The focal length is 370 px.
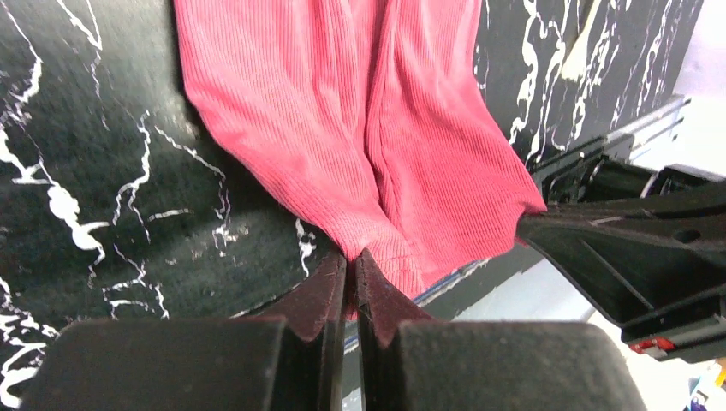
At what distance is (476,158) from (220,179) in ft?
0.463

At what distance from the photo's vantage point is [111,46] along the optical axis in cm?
13.2

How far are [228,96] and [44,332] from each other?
125mm

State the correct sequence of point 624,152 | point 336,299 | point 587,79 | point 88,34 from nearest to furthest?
point 336,299 → point 88,34 → point 587,79 → point 624,152

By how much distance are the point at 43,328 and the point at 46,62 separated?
106 millimetres

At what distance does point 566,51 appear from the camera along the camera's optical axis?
1.032 ft

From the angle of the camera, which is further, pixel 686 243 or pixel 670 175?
pixel 670 175

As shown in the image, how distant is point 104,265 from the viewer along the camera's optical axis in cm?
15.7

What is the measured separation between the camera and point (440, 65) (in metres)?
0.222

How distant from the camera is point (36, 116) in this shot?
12.7 centimetres

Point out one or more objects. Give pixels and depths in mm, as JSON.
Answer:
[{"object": "maroon garment", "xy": [377, 128], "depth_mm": 205}]

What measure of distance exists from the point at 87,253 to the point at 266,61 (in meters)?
0.112

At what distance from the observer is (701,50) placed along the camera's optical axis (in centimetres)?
52.5

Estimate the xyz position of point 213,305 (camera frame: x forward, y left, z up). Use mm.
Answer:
(197, 76, -51)

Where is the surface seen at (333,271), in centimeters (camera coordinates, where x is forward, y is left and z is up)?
(11.2, 0.7, -1.9)

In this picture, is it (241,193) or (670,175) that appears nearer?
(241,193)

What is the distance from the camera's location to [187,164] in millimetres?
163

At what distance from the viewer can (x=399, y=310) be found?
84mm
